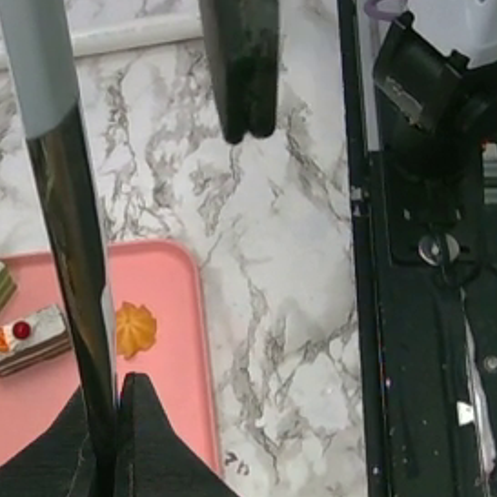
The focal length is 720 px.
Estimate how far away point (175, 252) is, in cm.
57.5
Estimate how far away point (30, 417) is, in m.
0.529
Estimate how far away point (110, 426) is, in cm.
10.8
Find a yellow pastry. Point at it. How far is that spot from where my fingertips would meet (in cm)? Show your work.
Where the fingertips would meet: at (119, 389), depth ~ 14.9 cm
Yellow pastry: at (135, 321), depth ~ 54.8 cm
Ahead = object depth - fingertip depth = 54.8 - 14.9 = 39.9 cm
Right of the fingertips ~ -0.6 cm
Down from the fingertips ~ -0.1 cm
Distance = sqrt(ahead**2 + right**2 + down**2) = sqrt(39.9**2 + (-0.6)**2 + (-0.1)**2) = 39.9 cm
